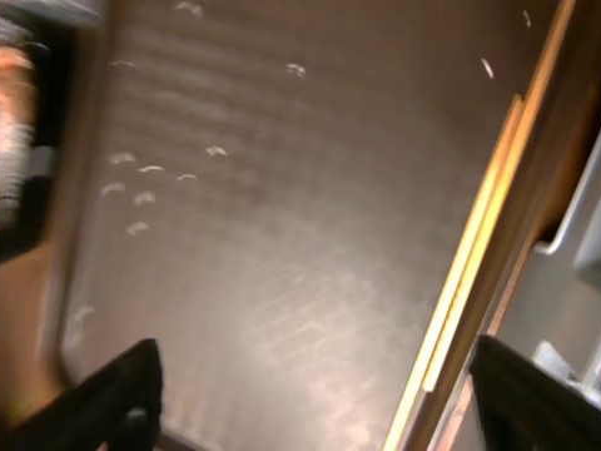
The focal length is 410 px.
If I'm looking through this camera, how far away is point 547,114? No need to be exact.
It's 8 inches away.
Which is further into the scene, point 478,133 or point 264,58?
I'd go with point 264,58.
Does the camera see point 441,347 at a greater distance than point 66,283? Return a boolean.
false
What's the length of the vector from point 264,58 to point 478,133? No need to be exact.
5 inches or so.
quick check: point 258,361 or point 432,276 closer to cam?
Point 432,276, it seems.
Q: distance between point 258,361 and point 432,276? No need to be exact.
My estimate is 5 inches.
